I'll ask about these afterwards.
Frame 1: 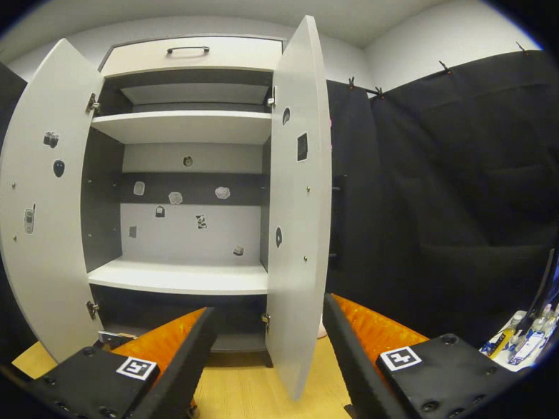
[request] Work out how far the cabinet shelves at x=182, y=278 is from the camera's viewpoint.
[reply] 54.5cm
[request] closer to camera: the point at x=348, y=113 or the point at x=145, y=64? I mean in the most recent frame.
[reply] The point at x=145, y=64
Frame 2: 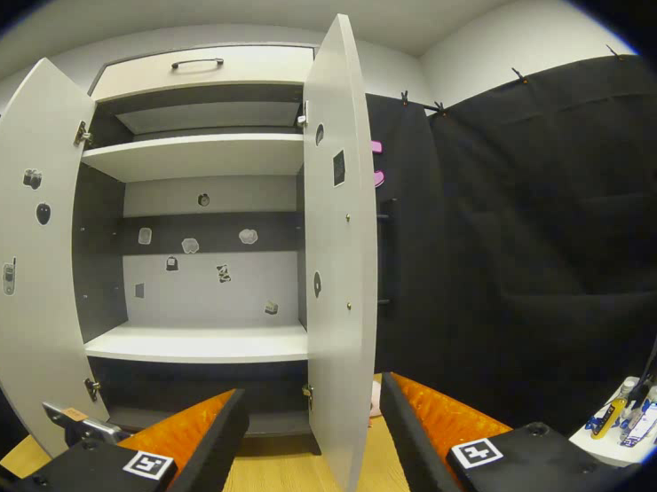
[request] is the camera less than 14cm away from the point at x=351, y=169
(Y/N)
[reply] N
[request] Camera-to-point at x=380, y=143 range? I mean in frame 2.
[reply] 105.0cm
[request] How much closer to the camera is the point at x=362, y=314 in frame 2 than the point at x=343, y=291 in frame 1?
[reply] 81.5cm
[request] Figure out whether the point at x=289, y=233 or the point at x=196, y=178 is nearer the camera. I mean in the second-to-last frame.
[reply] The point at x=289, y=233
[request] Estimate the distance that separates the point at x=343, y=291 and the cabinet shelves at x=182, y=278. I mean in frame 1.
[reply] 81.9cm
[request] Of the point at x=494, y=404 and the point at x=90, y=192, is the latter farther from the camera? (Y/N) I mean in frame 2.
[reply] N
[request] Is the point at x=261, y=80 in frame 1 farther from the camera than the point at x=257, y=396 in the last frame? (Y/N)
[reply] N
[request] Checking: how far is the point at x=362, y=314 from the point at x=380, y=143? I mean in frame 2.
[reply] 98.2cm
